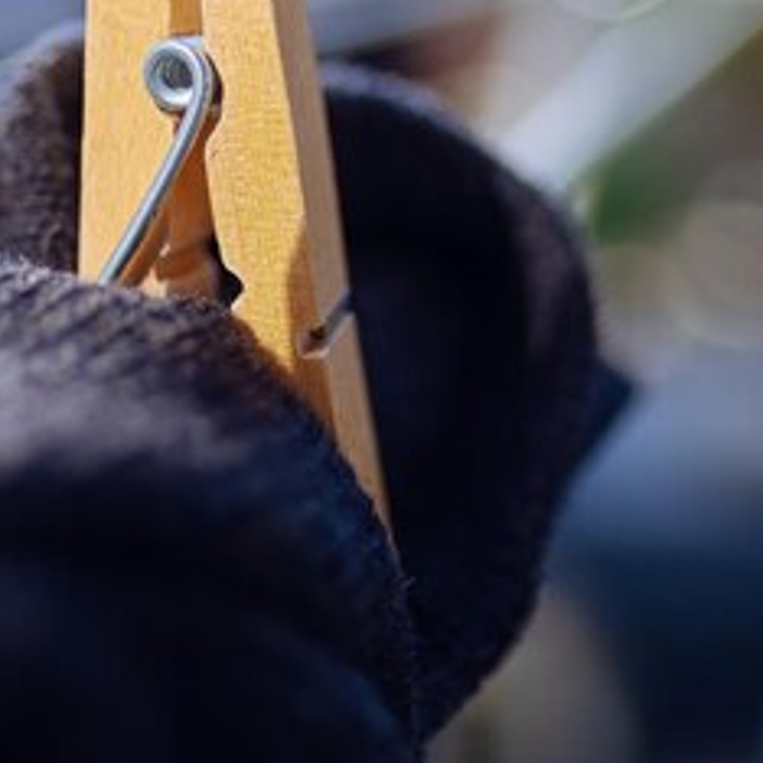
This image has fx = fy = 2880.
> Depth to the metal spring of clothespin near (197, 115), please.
Somewhere near 19.6 cm.
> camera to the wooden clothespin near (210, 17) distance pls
19.9 cm.
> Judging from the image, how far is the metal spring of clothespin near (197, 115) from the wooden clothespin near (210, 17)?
approx 0.7 cm
